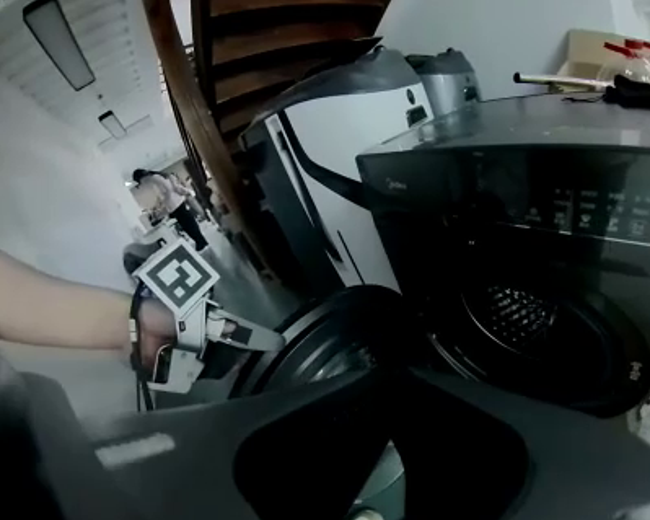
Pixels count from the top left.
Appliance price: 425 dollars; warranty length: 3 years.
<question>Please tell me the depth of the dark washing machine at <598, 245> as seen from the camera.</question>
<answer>It's about 0.15 m away.</answer>
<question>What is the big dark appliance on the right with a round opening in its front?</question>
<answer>A washing machine</answer>
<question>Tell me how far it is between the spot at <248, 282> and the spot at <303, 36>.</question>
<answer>Approximately 2.01 m.</answer>
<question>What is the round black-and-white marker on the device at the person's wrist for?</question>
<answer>The marker on that device is square rather than round, and the photo doesn't say what it is for.</answer>
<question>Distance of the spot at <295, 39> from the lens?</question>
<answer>About 1.22 m from the camera.</answer>
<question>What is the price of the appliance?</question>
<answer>The appliance costs 425 dollars.</answer>
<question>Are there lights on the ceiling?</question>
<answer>Yes, there are rectangular light fixtures on the ceiling.</answer>
